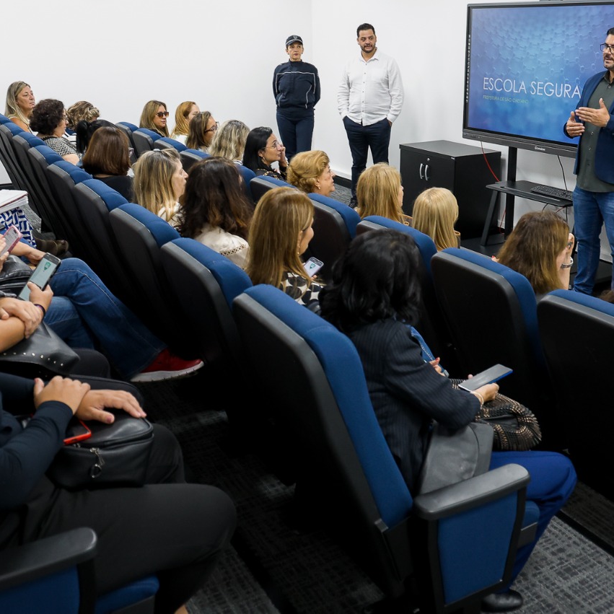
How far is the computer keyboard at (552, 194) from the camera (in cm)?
538.7
